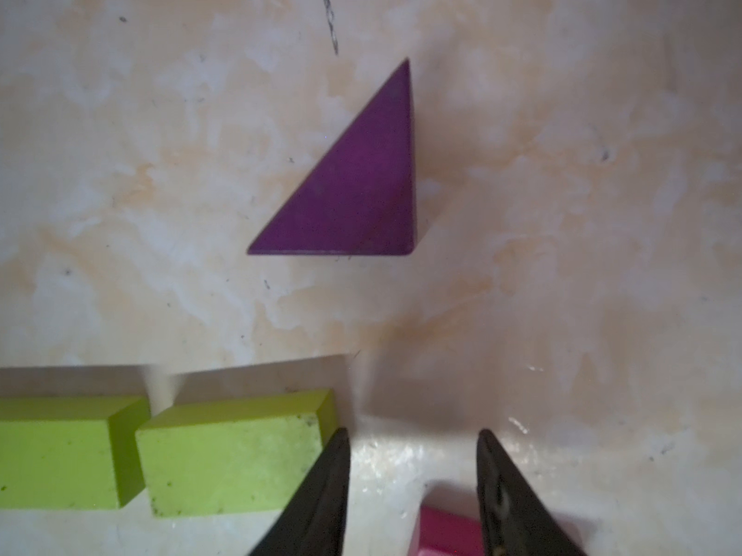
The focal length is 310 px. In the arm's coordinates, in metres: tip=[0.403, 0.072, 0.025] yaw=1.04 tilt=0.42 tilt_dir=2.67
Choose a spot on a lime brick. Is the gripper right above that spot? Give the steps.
Lime brick: at (47, 452)
Going straight down, the gripper lands at: (409, 426)
Offset right in the image ≈ -0.115 m
Offset up in the image ≈ -0.004 m
Image right, in the arm's axes = (cos(yaw), sin(yaw)) = (cos(1.04), sin(1.04)) = (0.506, 0.862)
Image up, in the arm's axes = (-sin(yaw), cos(yaw)) = (-0.862, 0.506)
Move = offset right × image right + offset up × image up = -0.115 × (0.506, 0.862) + (-0.004) × (-0.862, 0.506) = (-0.055, -0.101) m
Target = tip + move = (0.403, 0.072) + (-0.055, -0.101) = (0.348, -0.029) m
Distance to move = √((-0.055)² + (-0.101)²) = 0.115 m
Lined up (within 0.02 m)? 0.115 ≥ 0.02, so no
